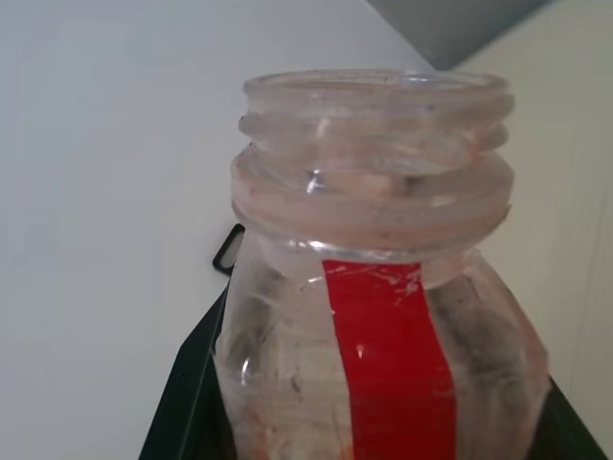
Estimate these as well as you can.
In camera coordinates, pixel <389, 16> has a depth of 31.7 inches.
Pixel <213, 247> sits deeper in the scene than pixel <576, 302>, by 10.0 inches.
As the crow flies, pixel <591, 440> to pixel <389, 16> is 35.4 inches.
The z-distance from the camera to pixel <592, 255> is 11.2 inches.
